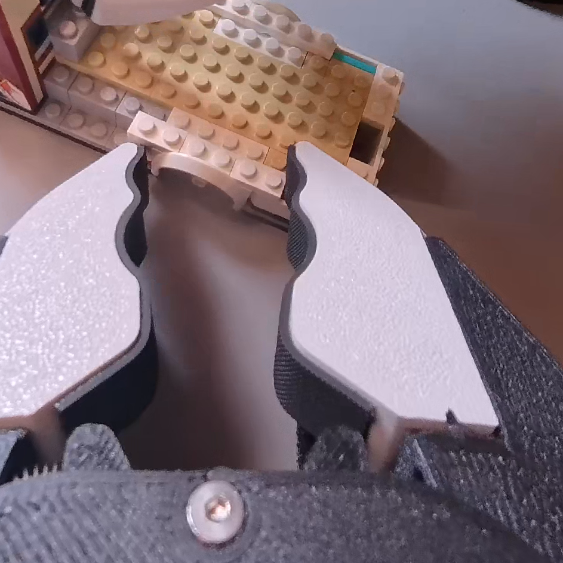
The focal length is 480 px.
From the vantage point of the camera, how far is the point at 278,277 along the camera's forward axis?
15.7 cm

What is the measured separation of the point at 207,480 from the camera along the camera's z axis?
58 mm

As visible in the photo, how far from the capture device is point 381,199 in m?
0.106

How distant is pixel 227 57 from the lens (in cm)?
14.2

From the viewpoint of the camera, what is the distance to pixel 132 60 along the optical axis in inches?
5.25

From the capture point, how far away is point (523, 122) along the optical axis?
0.197 m

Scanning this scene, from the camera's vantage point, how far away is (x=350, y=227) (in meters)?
0.098

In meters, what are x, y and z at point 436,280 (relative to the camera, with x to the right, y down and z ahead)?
(0.026, -0.002, 0.090)

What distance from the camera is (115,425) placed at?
7.7 centimetres

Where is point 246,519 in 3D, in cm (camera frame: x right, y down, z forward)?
(-0.4, 2.3, 5.6)

